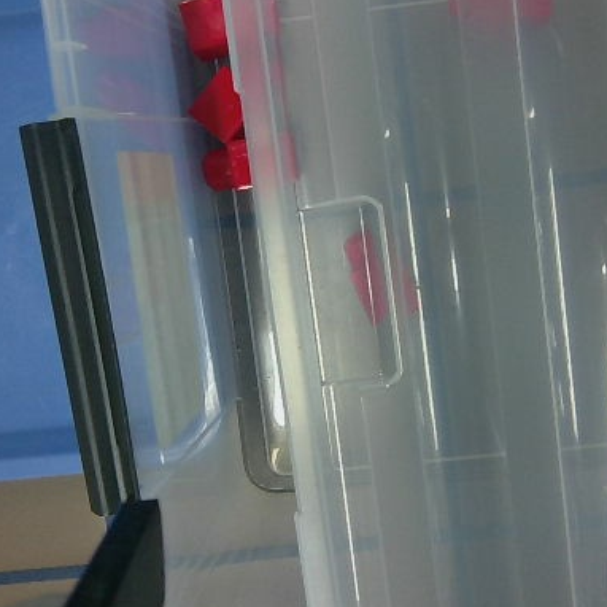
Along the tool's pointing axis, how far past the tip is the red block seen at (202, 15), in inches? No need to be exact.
About 12 inches.
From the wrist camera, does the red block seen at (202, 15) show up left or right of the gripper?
Going by the photo, left.
